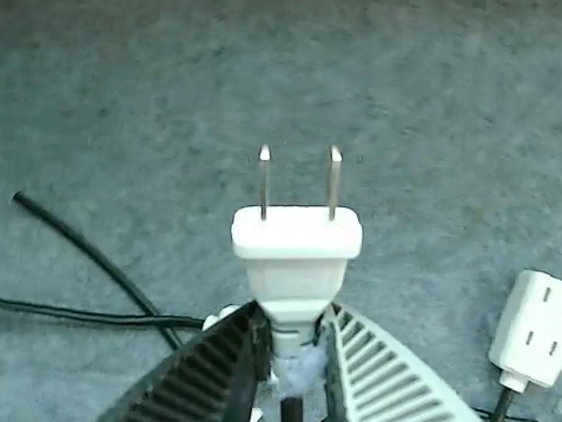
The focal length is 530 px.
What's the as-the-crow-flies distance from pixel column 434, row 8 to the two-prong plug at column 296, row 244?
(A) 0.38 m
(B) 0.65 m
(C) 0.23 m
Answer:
(C) 0.23 m
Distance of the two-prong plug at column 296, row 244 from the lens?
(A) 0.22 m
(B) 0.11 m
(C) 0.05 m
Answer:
(B) 0.11 m
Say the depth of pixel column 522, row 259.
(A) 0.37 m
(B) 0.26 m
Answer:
(B) 0.26 m
